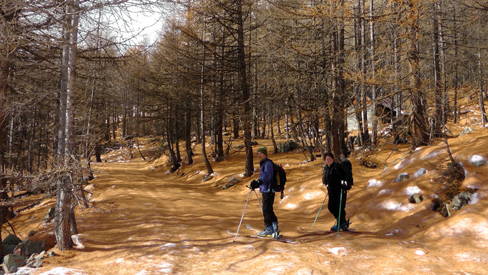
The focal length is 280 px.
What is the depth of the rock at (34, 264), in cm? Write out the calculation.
Endpoints: (25, 265), (42, 263)
Real span ≈ 33.8 cm
Apparent span = √((42 − 25)² + (265 − 263)²) = 17 px
Distance = focal length × real span / apparent span = 280 × 33.8 / 17 = 556.7 cm
